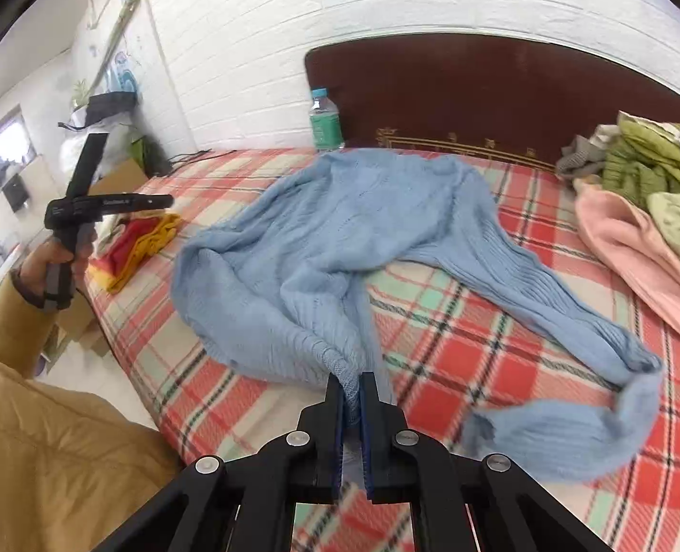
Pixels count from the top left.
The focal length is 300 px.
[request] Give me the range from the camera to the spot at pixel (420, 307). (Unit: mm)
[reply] The depth is 263 mm.
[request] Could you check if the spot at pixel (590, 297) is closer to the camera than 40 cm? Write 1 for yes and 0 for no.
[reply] 1
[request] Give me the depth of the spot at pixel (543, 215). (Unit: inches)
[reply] 12.5 in.
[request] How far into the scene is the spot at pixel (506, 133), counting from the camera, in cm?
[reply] It's roughly 41.4 cm from the lens.
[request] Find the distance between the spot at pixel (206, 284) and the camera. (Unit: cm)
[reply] It's 29.7 cm away.
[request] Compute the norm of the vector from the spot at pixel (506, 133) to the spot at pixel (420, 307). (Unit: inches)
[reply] Estimated: 15.2 in.
